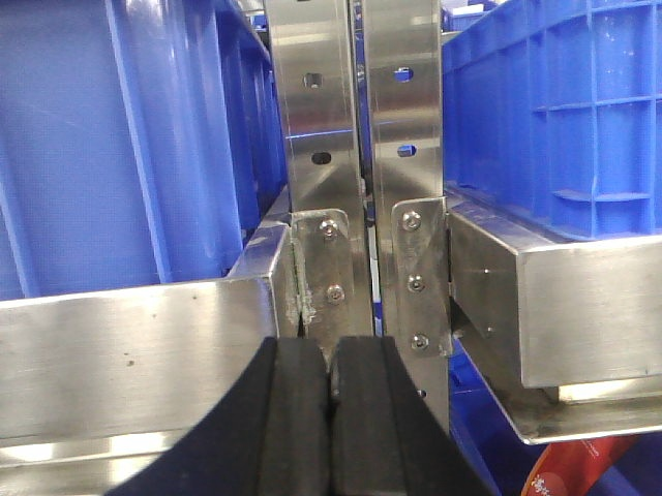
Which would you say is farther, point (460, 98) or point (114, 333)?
point (460, 98)

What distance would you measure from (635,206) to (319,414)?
0.941 ft

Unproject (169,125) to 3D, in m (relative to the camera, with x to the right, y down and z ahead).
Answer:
(-0.074, -0.050, 0.255)

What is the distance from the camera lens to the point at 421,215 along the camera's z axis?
35.3cm

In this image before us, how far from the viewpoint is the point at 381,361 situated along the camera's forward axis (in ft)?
0.327

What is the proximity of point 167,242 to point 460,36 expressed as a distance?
0.373 meters

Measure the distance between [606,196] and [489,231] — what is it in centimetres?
7.4

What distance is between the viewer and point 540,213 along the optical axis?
36.6 centimetres

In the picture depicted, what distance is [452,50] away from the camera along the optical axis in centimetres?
54.2

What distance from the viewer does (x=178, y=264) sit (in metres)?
0.272

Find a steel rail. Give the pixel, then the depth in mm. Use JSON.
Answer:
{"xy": [559, 300], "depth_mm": 247}

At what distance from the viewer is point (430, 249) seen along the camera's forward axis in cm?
36.4

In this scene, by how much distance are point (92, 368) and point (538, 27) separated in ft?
1.078

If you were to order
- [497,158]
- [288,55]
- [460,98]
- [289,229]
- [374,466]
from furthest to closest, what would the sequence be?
[460,98] > [497,158] > [289,229] > [288,55] > [374,466]

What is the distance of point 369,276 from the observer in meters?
0.372

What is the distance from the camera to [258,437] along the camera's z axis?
7.7 centimetres

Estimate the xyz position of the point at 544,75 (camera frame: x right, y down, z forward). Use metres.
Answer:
(0.147, -0.098, 0.336)

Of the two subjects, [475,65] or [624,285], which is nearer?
[624,285]
